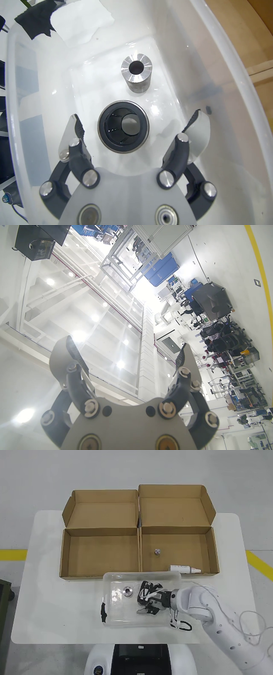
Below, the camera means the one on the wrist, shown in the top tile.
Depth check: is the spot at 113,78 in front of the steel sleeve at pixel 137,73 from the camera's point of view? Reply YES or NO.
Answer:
NO
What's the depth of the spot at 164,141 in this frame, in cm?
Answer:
Approximately 15.8 cm.
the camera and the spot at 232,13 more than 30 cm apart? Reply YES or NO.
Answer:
NO
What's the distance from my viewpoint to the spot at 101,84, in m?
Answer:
I'd say 0.182 m.
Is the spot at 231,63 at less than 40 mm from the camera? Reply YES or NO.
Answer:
NO
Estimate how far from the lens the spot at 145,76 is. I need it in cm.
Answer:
The depth is 11.9 cm.
